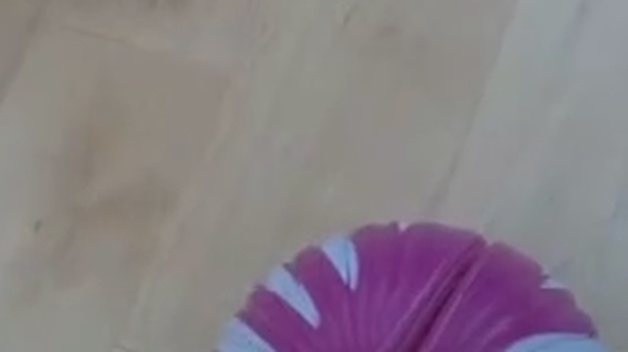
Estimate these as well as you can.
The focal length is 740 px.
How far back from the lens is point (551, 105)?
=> 131 mm
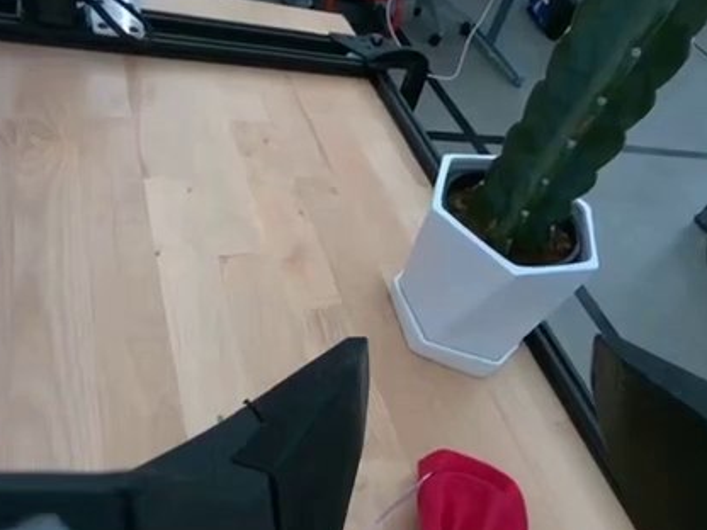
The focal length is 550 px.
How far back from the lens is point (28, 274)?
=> 424 mm
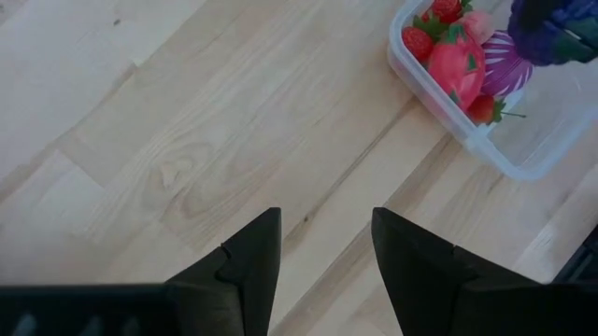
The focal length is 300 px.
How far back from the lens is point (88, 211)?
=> 242 mm
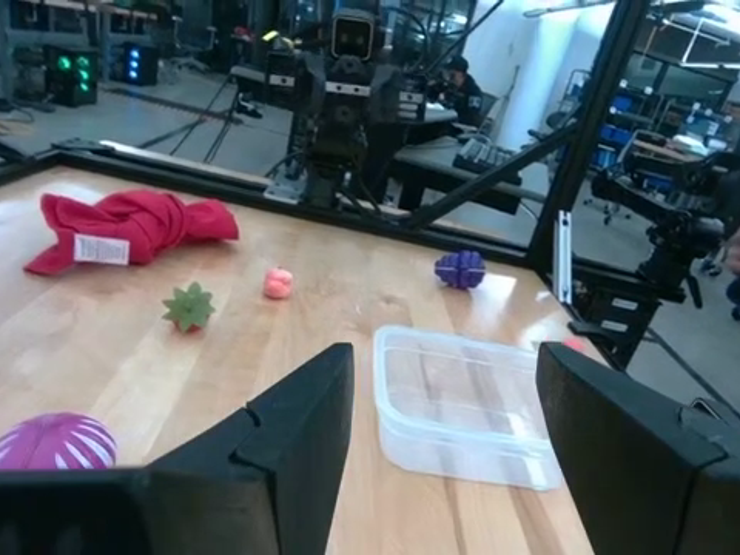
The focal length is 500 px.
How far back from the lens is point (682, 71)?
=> 3691 mm
